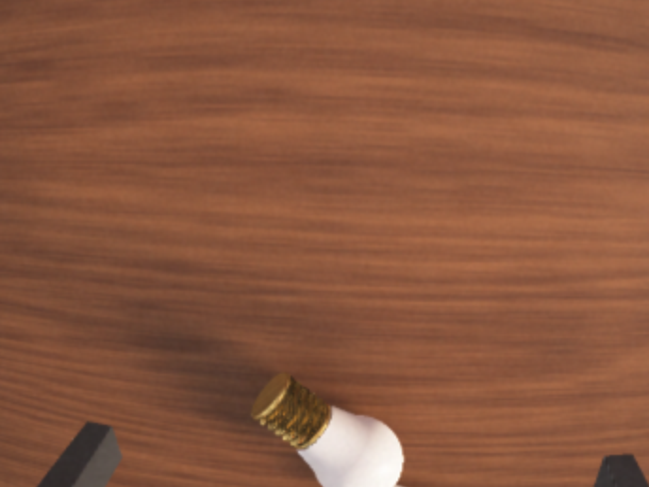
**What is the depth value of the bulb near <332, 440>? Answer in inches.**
4.8

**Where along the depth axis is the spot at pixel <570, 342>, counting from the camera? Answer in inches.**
4.9

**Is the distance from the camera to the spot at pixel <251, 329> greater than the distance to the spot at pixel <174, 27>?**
Yes

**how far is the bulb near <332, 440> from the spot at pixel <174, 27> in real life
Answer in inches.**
3.8

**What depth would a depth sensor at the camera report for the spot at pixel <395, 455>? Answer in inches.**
4.9

